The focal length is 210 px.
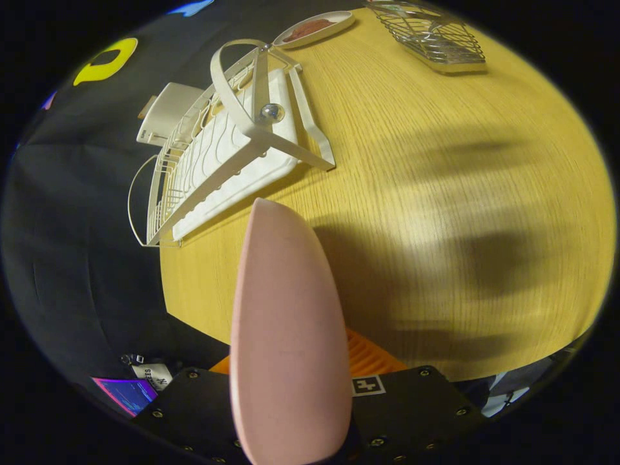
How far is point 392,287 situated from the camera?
0.481 feet

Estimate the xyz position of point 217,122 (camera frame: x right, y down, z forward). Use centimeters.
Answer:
(-17.5, -24.3, 32.4)

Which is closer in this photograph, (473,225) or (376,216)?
(473,225)

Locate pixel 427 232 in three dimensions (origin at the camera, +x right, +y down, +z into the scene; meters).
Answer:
(0.085, -0.001, 0.136)

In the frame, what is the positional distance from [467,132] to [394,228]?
11.6cm

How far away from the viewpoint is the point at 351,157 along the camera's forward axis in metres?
0.181

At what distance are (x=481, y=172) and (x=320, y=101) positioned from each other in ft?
0.656

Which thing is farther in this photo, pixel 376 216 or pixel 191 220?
pixel 191 220

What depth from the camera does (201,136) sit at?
13.90 inches

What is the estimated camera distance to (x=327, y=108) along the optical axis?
204 mm

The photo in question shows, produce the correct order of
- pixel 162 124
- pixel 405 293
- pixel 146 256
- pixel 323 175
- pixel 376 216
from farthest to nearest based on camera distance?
pixel 146 256 > pixel 162 124 > pixel 323 175 > pixel 376 216 > pixel 405 293

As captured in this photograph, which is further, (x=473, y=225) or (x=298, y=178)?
(x=298, y=178)

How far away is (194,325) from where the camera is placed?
0.360 m

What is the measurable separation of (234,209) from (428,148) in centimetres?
25.0

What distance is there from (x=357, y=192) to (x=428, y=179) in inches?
2.43

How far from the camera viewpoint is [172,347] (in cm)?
69.0

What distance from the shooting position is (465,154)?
4.66 inches

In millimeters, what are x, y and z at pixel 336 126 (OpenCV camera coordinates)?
(28, -127, 195)

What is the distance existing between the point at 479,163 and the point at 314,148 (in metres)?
0.160

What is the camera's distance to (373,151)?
0.168 m

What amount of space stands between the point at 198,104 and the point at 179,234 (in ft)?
0.957

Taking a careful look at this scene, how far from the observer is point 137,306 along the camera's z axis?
625mm

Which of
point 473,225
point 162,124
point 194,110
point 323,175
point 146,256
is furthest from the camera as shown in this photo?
point 146,256
